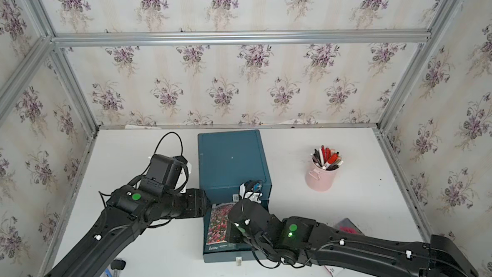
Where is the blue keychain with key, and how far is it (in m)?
(117, 265), 0.843 m
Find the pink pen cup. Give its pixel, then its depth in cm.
(319, 179), 97.3 cm
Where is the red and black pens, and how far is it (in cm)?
(322, 157), 100.1 cm
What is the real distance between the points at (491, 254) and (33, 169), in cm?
128.0
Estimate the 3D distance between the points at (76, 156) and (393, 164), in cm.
119.2
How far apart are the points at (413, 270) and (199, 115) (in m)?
0.935
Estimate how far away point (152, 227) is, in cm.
65.3
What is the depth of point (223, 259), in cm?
77.9
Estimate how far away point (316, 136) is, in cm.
122.7
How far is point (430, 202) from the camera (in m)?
1.018
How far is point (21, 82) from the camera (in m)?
0.789
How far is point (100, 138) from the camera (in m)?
1.192
